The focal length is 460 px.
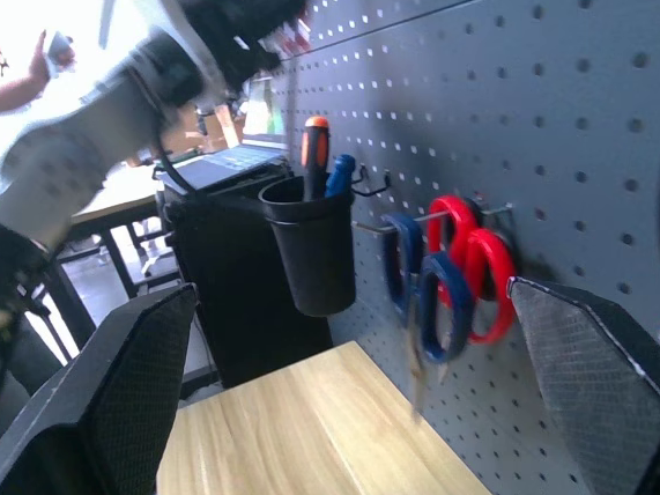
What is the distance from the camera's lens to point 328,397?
0.549m

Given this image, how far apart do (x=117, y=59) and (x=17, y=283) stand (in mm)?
139

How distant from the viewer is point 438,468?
0.420m

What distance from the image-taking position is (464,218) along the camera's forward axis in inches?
10.42

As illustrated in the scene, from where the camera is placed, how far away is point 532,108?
0.220 metres

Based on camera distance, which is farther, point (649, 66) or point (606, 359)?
point (649, 66)

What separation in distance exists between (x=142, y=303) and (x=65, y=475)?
3.3cm

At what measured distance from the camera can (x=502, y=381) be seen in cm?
32.1

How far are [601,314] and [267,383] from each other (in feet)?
1.855

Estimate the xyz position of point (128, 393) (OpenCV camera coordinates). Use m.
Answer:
(-0.031, 0.023, 0.069)

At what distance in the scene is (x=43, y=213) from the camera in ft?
0.806

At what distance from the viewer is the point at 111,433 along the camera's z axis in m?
0.064

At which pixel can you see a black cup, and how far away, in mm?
[308,252], 373 mm

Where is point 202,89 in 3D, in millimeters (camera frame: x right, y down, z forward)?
(-79, -97, 278)

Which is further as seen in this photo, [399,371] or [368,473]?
[399,371]

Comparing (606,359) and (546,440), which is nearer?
(606,359)

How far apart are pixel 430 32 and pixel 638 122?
5.53 inches

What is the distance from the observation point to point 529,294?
101 mm
